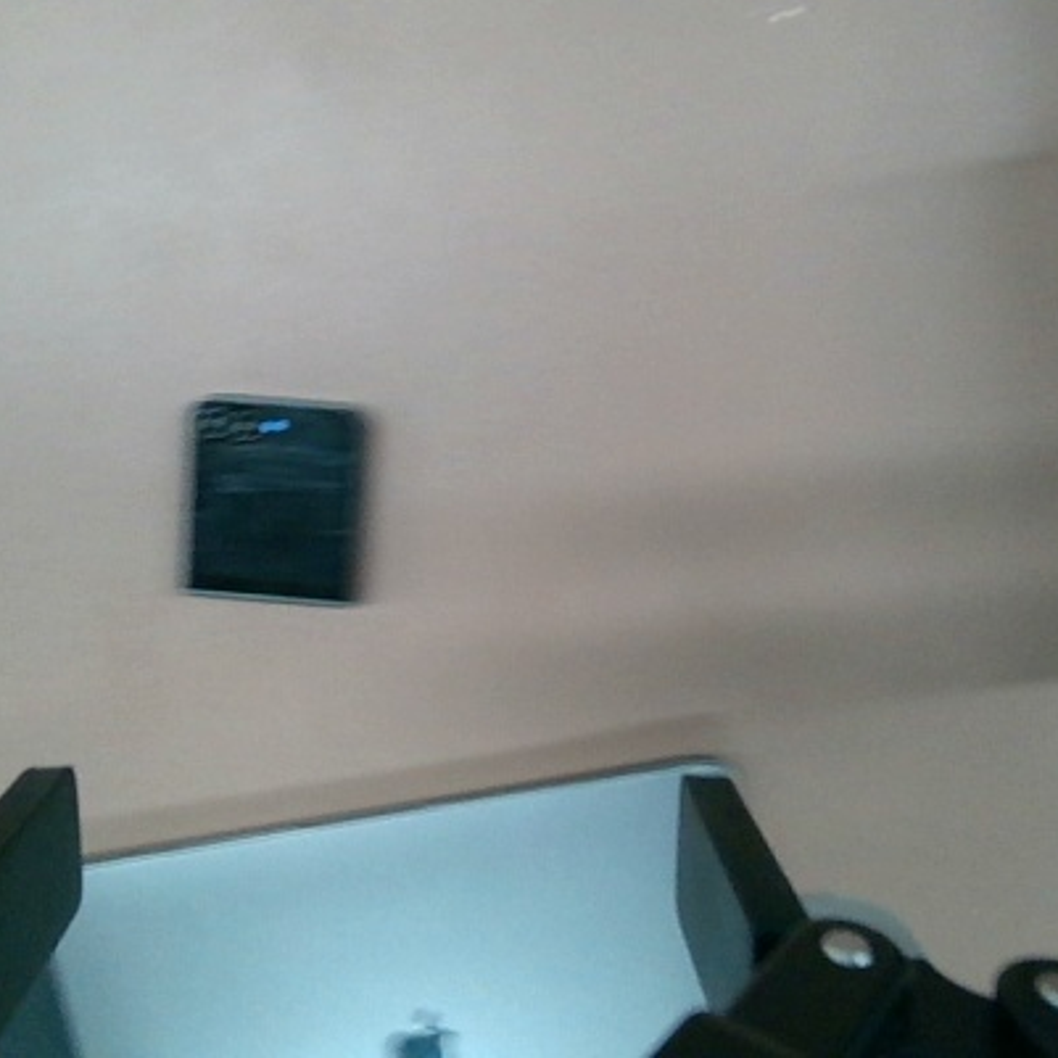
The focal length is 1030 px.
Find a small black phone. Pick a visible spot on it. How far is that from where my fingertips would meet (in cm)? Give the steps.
Where the fingertips would meet: at (388, 800), depth ~ 16.4 cm
Small black phone: at (275, 463), depth ~ 42.7 cm
Forward = object depth - fingertip depth = 42.7 - 16.4 = 26.3 cm
Right of the fingertips ~ -6.4 cm
Down from the fingertips ~ -4.5 cm
Distance = sqrt(forward**2 + right**2 + down**2) = sqrt(26.3**2 + (-6.4)**2 + (-4.5)**2) = 27.4 cm
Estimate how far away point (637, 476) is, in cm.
42.1
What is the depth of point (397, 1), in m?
0.404
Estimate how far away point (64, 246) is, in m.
0.421
